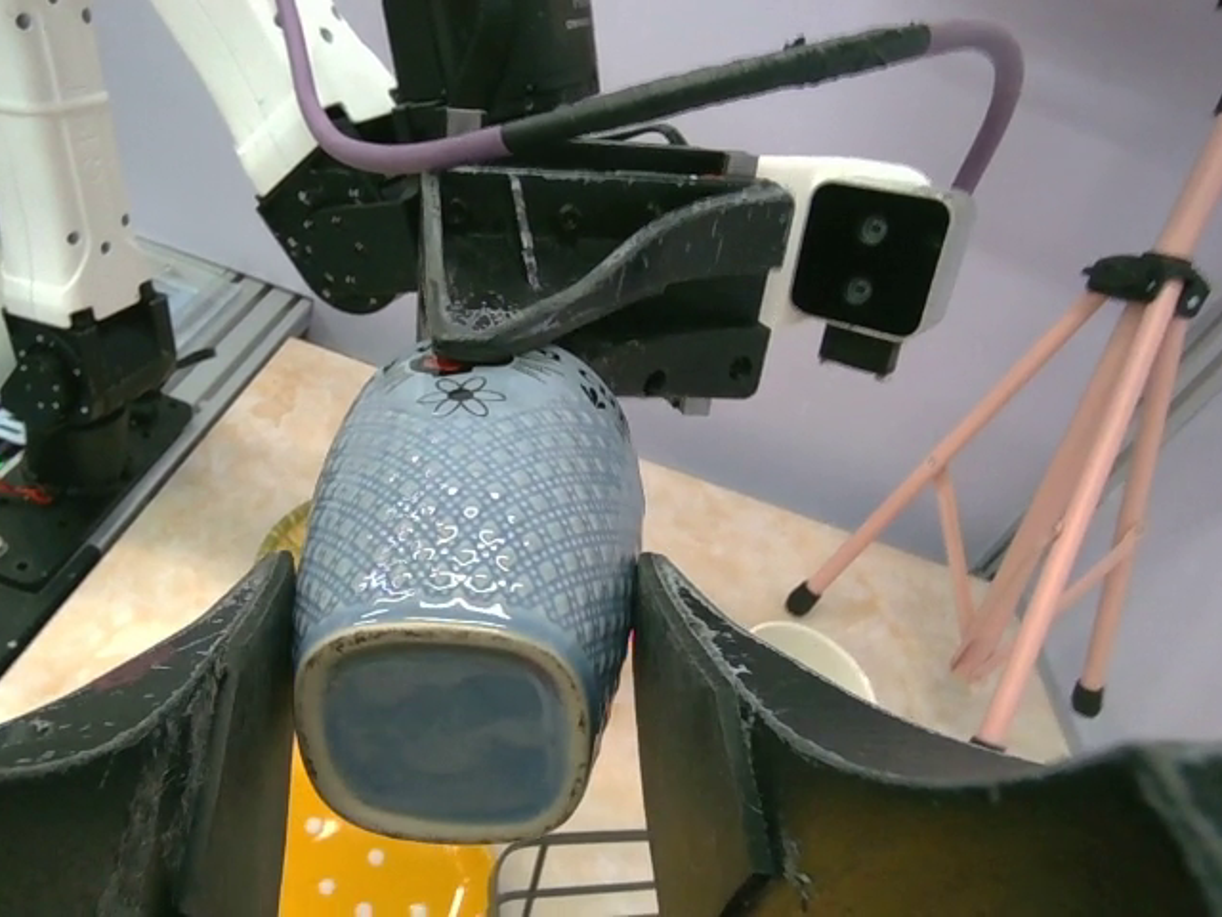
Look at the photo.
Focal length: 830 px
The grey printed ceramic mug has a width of five centimetres.
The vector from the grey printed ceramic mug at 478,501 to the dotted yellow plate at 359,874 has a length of thirty-five centimetres.
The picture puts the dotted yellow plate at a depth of forty-one centimetres.
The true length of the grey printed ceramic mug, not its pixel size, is eight centimetres.
